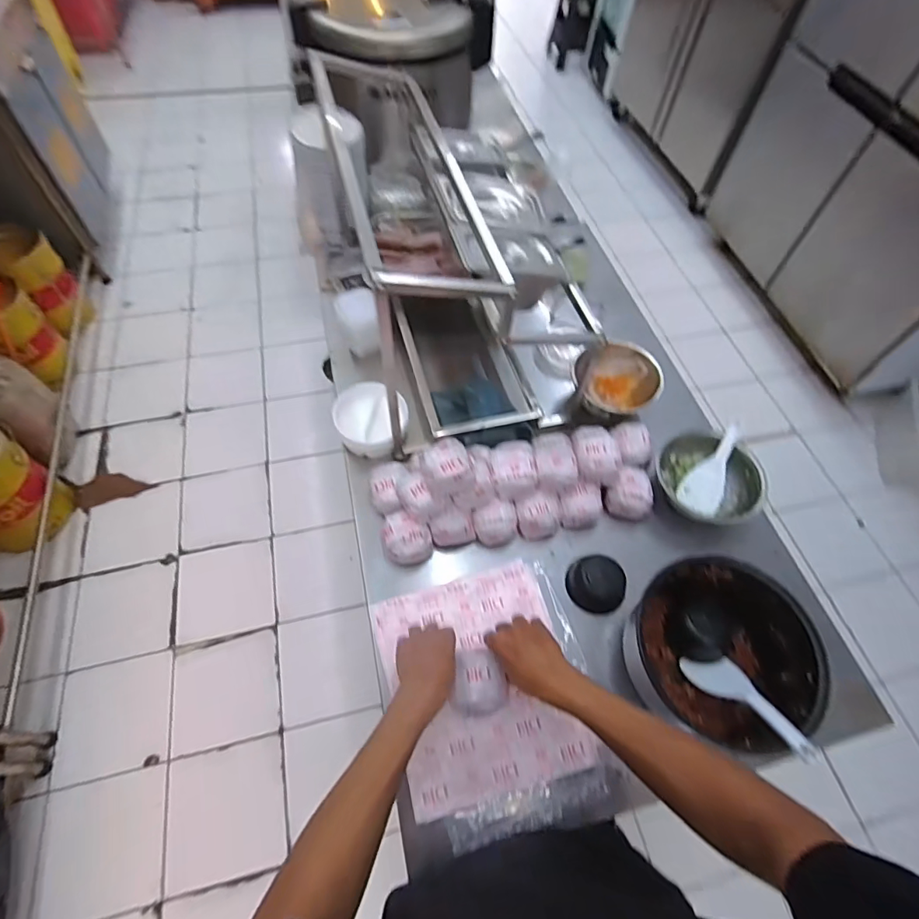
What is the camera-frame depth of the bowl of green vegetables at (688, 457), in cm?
85.4
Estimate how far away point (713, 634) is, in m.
0.617
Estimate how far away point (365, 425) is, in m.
0.849
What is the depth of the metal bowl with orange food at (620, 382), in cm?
93.8
